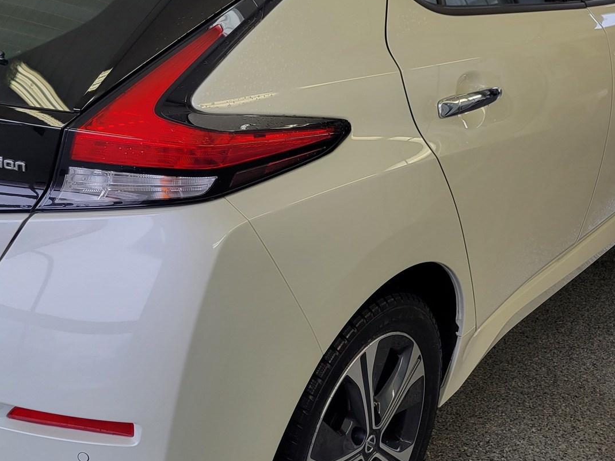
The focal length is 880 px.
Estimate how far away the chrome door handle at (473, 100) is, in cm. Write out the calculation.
Edge pixels: (437, 109), (501, 94)
True span ≈ 12.6 cm
Apparent span = √((501 - 437)² + (109 - 94)²) = 66 px
Depth = focal length · true span / apparent span = 880 · 12.6 / 66 = 168.0 cm
